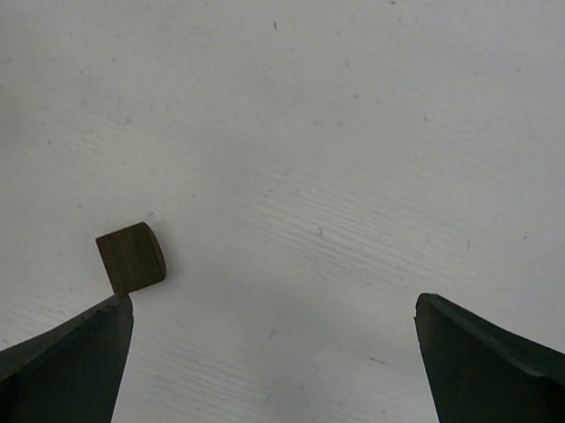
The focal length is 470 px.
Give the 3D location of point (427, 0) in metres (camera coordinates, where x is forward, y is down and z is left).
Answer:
(0.284, -0.124, -0.085)

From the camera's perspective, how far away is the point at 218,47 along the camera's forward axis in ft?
0.933

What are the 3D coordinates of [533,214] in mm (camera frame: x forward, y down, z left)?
(275, 2, -146)

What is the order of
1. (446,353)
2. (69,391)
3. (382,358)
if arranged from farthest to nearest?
(382,358) → (446,353) → (69,391)

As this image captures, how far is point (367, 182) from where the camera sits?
278 mm

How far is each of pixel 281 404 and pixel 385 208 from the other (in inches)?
5.05

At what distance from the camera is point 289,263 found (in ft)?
0.900

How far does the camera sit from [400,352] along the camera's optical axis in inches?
10.56

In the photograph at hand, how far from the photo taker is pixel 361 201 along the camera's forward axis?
0.909ft

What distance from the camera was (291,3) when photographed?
285 mm

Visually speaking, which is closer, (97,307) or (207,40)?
(97,307)

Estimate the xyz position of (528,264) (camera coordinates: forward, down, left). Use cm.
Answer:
(27.2, 3.1, -14.3)

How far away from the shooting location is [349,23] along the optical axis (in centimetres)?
28.4

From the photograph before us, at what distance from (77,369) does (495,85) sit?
0.269 metres

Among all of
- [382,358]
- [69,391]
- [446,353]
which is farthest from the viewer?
[382,358]

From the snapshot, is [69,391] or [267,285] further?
[267,285]

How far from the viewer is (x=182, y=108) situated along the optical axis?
0.283 metres

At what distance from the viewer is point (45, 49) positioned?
0.285 m

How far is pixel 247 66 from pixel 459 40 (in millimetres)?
126

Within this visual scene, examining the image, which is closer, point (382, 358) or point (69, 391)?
point (69, 391)

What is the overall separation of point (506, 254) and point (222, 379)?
0.590 feet

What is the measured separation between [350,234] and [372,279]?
0.029 m

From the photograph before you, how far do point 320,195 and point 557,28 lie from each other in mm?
171
